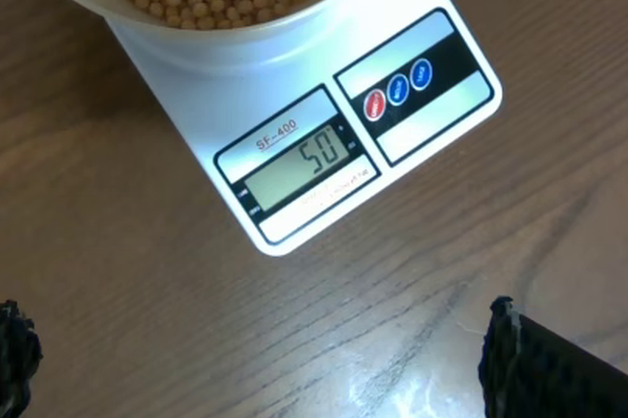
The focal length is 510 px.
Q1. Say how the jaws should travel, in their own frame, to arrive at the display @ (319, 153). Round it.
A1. 3 centimetres to the right, 4 centimetres down and 16 centimetres forward.

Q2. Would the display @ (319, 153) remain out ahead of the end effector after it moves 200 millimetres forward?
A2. No.

